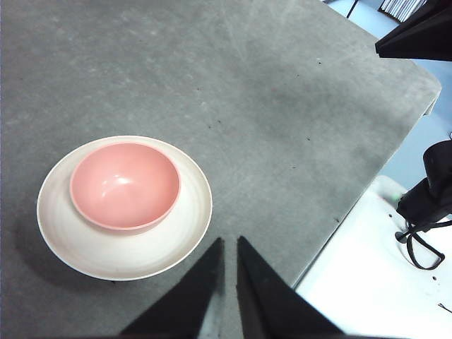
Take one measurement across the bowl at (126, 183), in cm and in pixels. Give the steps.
True size ≈ 12.1 cm
Edge pixels: (70, 186), (179, 186)
Apparent size = 179 − 70 = 109 px
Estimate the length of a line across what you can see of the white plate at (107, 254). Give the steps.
True size ≈ 19.3 cm
Edge pixels: (37, 207), (212, 207)
Apparent size = 212 − 37 = 175 px
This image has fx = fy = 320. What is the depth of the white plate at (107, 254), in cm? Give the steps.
Distance = focal length × true size ÷ apparent size = 320 × 19.3 ÷ 175 = 35.3 cm
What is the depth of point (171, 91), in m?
0.56
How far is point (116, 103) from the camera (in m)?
0.51
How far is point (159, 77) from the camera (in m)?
0.57
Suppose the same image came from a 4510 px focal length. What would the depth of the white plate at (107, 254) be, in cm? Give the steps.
Distance = focal length × true size ÷ apparent size = 4510 × 19.3 ÷ 175 = 497.4 cm
